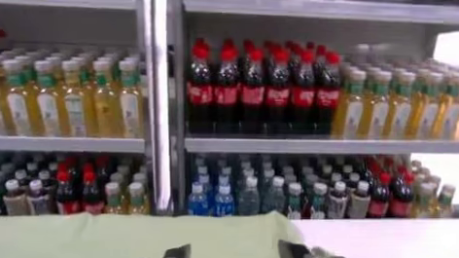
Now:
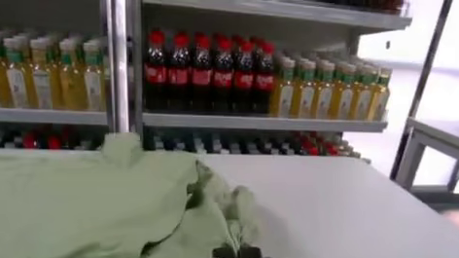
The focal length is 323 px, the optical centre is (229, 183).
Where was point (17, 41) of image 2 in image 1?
[48, 63]
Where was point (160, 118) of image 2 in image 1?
[205, 143]
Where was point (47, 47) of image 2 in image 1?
[80, 67]
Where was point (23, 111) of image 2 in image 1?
[55, 139]
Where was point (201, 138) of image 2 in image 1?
[250, 162]
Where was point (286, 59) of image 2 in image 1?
[354, 70]
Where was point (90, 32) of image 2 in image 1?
[128, 48]
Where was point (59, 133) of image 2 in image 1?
[96, 159]
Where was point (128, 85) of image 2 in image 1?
[169, 105]
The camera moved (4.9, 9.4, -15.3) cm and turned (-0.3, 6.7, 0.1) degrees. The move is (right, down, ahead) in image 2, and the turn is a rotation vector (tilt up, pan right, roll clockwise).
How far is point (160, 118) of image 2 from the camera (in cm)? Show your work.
Same point in image 1: (205, 143)
Lens distortion: small
With the camera's turn undone = (205, 143) rotated by (0.3, -6.7, -0.1) degrees = (166, 141)
Disparity in y = 141 − 118 = 23 px
Pixels from centre = 141 − 183 = -42 px
Depth = (focal length × move down − pixels from centre × move ahead) ÷ disparity = (323 × 9.4 − (-42) × (-15.3)) ÷ 23 = (3036.2 − 642.6) ÷ 23 = 2393.6 ÷ 23 = 104.1 cm
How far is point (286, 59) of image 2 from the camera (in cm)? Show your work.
Same point in image 1: (354, 70)
Lens distortion: small
With the camera's turn undone = (354, 70) rotated by (0.3, -6.7, -0.1) degrees = (312, 72)
Disparity in x = 312 − 286 = 26 px
Pixels from centre = 312 − 229 = 83 px
Depth = (focal length × move right − pixels from centre × move ahead) ÷ disparity = (323 × 4.9 − 83 × (-15.3)) ÷ 26 = (1582.7 − (-1269.9)) ÷ 26 = 2852.6 ÷ 26 = 109.7 cm
